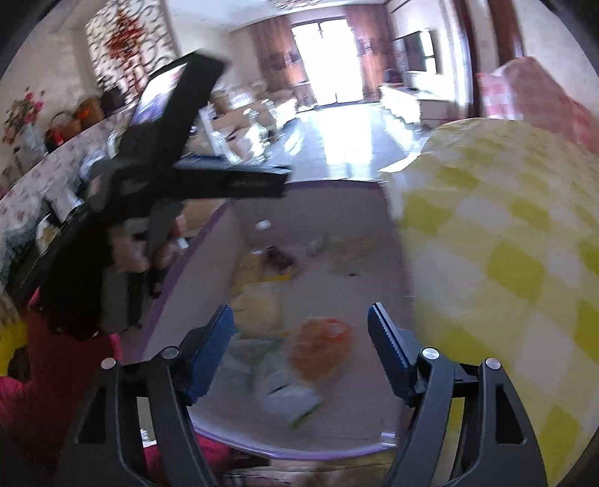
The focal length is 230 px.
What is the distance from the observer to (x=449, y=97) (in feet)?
6.599

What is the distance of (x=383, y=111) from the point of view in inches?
137.42

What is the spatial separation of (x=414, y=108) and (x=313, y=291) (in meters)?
3.154

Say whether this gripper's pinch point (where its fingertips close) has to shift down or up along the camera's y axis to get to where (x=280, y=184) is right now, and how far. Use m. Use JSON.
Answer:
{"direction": "up", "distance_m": 0.082}

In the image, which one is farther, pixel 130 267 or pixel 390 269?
pixel 390 269

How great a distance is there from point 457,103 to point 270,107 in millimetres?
2546

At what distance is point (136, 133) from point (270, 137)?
3461 mm

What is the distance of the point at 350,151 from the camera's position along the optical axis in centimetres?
234.4

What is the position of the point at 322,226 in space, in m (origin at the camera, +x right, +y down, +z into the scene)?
(0.035, -0.037, 0.366)

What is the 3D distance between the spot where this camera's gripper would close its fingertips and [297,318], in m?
0.169

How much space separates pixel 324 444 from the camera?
0.172 m

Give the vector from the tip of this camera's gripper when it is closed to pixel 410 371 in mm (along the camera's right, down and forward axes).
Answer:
(37, 6, -63)

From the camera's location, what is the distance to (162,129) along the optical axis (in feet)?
0.327

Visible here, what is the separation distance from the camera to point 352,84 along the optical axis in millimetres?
3903

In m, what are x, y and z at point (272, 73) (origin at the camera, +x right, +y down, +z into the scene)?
(-0.625, -3.837, 3.946)

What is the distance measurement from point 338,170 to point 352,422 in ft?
6.901

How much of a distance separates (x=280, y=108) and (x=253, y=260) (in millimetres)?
3795

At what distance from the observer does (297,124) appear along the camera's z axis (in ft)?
12.068

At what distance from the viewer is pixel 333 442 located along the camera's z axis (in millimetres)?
172

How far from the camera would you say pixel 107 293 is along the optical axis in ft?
0.401

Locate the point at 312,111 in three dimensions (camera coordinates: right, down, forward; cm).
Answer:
(23.9, -294.6, 432.3)

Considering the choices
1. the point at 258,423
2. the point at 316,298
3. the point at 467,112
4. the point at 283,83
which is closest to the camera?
the point at 258,423

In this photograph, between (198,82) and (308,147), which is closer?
(198,82)

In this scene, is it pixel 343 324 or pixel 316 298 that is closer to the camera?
pixel 343 324

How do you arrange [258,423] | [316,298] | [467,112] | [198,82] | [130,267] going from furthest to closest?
[467,112] → [316,298] → [258,423] → [130,267] → [198,82]

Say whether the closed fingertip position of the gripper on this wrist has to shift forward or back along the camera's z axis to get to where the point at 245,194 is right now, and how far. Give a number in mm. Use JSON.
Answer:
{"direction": "forward", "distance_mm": 22}

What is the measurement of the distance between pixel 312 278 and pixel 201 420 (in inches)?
10.01
